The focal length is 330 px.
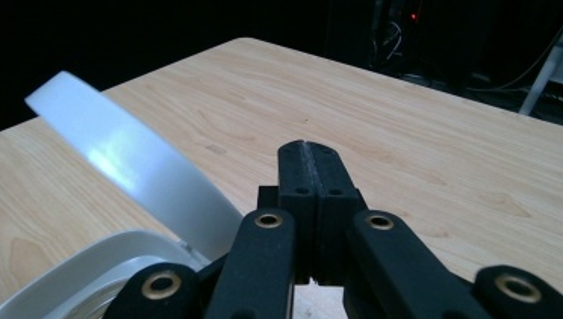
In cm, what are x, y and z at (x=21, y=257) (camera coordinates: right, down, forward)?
(-20.4, 7.8, 25.5)

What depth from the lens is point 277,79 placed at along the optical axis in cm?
48.6

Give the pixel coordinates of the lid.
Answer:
(132,165)

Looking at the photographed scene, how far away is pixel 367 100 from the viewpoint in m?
0.43

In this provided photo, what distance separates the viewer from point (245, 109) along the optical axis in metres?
0.42

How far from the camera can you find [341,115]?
0.41m

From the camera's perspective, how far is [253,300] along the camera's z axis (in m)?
0.05

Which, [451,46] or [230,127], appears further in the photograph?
[451,46]

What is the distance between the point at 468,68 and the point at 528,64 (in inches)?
11.33

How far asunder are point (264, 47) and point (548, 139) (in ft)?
1.42

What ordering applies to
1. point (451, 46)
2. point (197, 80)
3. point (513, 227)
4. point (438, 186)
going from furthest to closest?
1. point (451, 46)
2. point (197, 80)
3. point (438, 186)
4. point (513, 227)

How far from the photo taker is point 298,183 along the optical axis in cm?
8.5

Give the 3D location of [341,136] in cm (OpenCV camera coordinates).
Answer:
(6.7, -2.6, 37.2)

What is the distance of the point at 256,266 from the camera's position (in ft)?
0.19

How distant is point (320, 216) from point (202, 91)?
41.6cm

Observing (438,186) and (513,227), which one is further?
(438,186)

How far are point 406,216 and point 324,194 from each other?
0.745ft

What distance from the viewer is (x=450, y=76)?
1486 millimetres
